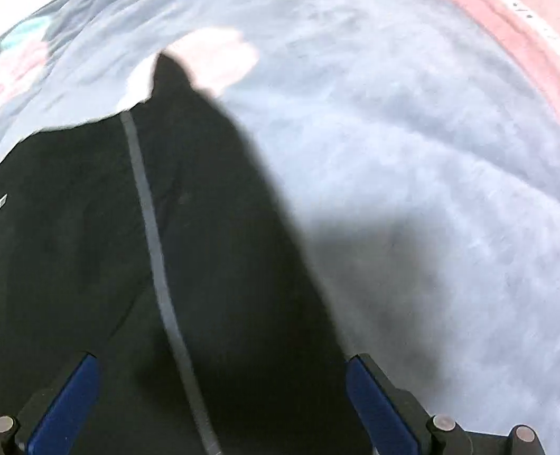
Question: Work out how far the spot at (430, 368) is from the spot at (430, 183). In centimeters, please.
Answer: About 12.3cm.

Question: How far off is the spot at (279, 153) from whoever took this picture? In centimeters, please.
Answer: About 23.8cm.

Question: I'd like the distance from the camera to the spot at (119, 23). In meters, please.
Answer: About 0.359m.

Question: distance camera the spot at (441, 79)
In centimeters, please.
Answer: About 24.1cm.

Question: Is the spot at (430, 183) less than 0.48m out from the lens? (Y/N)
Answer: Y.

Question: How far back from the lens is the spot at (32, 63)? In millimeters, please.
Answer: About 391mm.

